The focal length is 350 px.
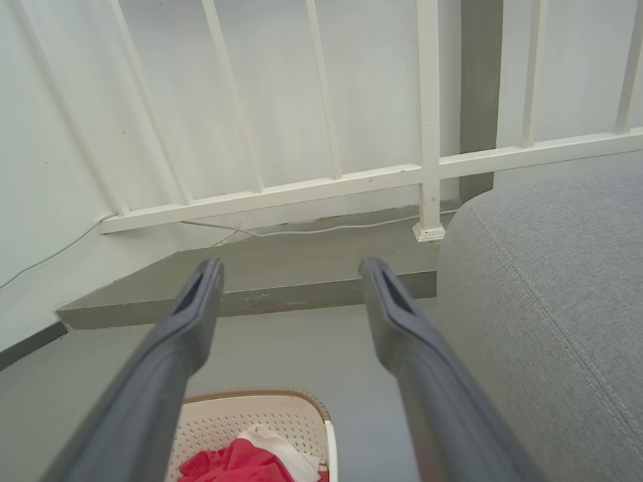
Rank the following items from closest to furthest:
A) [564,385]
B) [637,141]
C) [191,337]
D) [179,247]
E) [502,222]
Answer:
[191,337], [564,385], [502,222], [637,141], [179,247]

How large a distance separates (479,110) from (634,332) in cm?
73.6

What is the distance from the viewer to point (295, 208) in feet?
3.333

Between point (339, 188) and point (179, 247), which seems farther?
point (179, 247)

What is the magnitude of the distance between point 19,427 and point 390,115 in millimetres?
1074

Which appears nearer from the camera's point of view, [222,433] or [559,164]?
[222,433]

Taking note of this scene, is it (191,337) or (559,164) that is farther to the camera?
(559,164)

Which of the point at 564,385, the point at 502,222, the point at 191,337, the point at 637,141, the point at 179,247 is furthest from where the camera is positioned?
the point at 179,247

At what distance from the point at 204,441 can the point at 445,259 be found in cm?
43.0

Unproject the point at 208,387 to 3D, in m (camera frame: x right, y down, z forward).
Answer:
(-0.213, 0.277, 0.635)

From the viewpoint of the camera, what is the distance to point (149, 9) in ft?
2.515

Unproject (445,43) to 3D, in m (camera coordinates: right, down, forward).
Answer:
(0.285, -0.457, 0.833)

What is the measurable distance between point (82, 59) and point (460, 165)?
849 mm

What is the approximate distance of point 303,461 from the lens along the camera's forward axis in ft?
1.508

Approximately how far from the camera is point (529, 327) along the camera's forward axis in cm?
29.8

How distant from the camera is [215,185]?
0.998 m

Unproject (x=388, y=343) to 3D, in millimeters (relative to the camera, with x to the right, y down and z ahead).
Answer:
(15, 24, 82)

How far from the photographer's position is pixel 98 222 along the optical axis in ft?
2.696

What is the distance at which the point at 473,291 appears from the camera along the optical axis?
15.39 inches

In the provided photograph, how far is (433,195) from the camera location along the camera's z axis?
781 millimetres

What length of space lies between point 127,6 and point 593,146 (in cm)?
103.1

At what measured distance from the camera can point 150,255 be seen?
947 mm

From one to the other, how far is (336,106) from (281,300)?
508 mm
